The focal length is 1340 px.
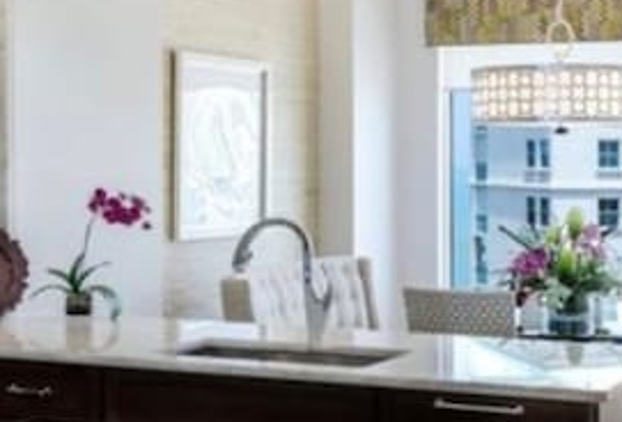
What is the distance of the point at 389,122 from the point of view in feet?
26.7

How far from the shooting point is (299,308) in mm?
6490

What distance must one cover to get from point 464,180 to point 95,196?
11.3 feet

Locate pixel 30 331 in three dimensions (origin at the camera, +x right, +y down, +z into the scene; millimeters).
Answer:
(-936, 403, 4565)

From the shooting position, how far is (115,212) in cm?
514

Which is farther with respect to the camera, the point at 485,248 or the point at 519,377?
the point at 485,248

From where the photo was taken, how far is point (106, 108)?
5642 mm

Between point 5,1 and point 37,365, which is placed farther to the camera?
point 5,1

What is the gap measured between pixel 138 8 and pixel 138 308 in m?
1.30

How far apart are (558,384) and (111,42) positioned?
3.01 metres

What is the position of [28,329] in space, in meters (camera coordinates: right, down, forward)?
(-0.96, 0.40, 4.64)

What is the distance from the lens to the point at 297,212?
760cm

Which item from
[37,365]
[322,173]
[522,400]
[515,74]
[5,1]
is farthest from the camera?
[322,173]

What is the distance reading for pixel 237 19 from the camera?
23.0 feet

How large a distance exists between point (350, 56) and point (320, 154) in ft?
1.96

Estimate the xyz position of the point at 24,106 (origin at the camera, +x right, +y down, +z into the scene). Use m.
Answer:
(-1.09, -0.40, 5.19)

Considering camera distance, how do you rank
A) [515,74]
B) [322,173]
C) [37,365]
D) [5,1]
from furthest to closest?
[322,173]
[515,74]
[5,1]
[37,365]

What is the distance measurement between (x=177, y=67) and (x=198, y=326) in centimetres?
225

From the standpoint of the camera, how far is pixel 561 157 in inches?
319

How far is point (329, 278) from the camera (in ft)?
21.1

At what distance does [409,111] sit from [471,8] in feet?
2.42

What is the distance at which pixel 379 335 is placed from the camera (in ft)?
13.7

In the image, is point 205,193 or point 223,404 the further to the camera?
point 205,193
